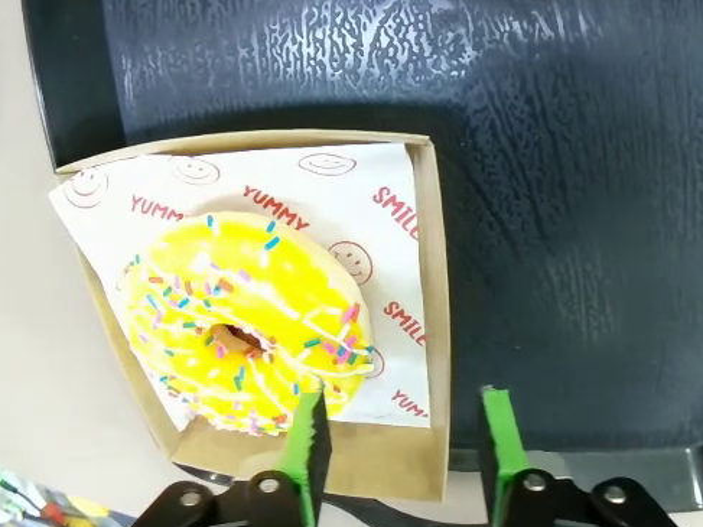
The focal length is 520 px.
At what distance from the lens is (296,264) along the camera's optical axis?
6.03 inches

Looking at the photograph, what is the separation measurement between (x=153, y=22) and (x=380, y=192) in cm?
10.4

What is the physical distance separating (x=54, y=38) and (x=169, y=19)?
45 mm

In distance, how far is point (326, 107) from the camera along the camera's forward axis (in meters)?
0.17

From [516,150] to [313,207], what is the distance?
6.5cm

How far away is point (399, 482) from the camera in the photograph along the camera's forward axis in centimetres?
19.4

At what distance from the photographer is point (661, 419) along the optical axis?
19.1 cm

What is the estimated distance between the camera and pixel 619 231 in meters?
0.16

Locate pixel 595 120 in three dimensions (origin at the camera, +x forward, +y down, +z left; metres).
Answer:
(0.146, -0.045, -0.075)

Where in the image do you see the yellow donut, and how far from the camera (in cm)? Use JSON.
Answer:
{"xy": [244, 327], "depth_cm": 16.5}

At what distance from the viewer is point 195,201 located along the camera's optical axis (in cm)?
15.7

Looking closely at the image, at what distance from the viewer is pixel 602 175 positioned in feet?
0.50

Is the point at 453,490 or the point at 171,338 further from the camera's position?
the point at 453,490

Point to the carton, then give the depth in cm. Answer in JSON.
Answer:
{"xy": [430, 280], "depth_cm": 15.8}

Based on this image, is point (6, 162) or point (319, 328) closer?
point (319, 328)

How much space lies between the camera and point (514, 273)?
177 millimetres

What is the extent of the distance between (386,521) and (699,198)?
0.19 m

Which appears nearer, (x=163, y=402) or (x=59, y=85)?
(x=59, y=85)

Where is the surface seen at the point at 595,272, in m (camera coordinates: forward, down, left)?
(0.169, 0.003, -0.085)
